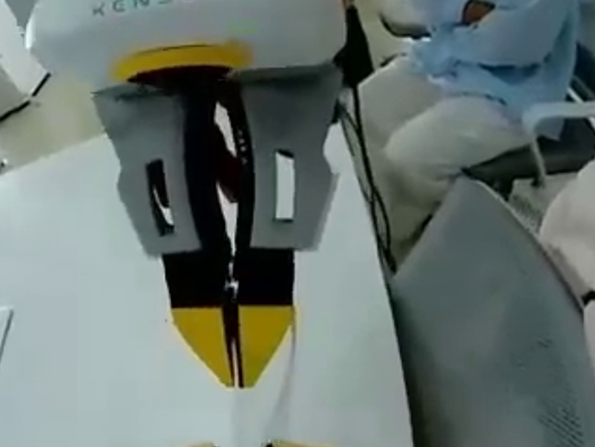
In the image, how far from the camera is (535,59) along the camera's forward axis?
69.7cm

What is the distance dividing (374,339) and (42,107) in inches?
151.08

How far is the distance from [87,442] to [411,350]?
0.381 m

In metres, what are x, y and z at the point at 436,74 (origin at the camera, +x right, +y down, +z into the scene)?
(0.362, -0.381, 0.926)

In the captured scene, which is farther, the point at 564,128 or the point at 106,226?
the point at 564,128

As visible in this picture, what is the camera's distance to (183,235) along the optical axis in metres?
0.134

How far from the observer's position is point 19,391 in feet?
1.372

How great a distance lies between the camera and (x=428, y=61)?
933 mm

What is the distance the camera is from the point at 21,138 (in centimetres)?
278.3

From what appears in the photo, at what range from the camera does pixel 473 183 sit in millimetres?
319

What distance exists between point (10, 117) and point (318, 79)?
4.419 meters

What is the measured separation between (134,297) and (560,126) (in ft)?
3.159

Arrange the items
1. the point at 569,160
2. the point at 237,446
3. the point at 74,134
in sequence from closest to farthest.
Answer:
the point at 237,446 < the point at 569,160 < the point at 74,134

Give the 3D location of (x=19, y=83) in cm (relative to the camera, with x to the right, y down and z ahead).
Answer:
(-273.0, -151.6, 314.2)

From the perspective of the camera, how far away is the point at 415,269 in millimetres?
392

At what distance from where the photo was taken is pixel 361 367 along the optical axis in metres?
0.381

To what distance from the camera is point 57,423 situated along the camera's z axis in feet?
1.252

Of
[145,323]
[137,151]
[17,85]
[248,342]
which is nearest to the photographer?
[137,151]

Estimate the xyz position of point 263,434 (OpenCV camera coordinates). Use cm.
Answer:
(-2.8, 20.6, 35.1)

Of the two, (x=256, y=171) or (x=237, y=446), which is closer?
(x=256, y=171)

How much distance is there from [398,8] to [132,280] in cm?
170.5

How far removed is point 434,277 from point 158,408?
321 mm

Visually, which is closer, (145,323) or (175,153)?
(175,153)
